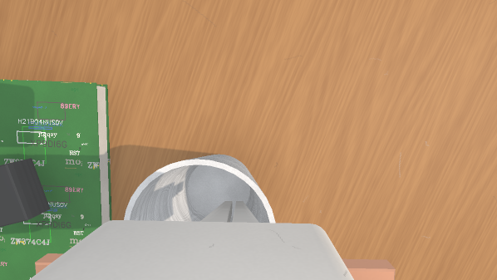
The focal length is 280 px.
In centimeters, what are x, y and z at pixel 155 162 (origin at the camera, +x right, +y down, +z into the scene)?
(-7.9, 1.9, 23.6)

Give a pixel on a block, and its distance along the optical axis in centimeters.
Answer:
(13,194), 19.9 centimeters

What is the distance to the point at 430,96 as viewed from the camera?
22.5 centimetres

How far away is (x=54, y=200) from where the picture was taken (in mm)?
224

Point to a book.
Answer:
(61, 164)

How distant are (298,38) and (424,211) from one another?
18.2 cm

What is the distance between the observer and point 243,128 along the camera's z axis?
9.11 inches

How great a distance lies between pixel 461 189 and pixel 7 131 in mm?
372

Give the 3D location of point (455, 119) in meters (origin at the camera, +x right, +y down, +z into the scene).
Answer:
(0.170, -0.016, 0.227)

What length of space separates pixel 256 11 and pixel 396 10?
0.357 feet

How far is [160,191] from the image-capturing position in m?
0.178

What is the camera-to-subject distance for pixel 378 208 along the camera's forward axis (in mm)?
237

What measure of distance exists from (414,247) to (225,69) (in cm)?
22.3

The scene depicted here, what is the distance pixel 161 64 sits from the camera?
0.743 feet

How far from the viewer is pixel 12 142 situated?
0.719 feet

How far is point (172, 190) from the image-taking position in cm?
20.2
